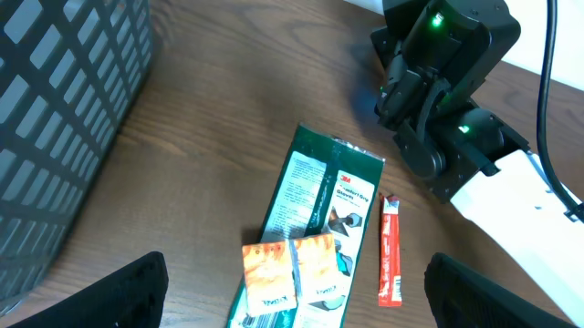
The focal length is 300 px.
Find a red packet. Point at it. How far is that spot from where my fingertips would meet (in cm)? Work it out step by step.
Where the fingertips would meet: at (291, 269), depth ~ 9.5 cm
Red packet: at (390, 270), depth ~ 39.9 cm
Ahead = object depth - fingertip depth = 39.9 - 9.5 = 30.4 cm
Right of the fingertips ~ 13.0 cm
Down from the fingertips ~ 10.9 cm
Total distance = sqrt(ahead**2 + right**2 + down**2) = sqrt(30.4**2 + 13.0**2 + 10.9**2) = 34.8 cm
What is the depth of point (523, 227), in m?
0.229
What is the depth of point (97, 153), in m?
0.315
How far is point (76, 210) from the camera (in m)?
0.331
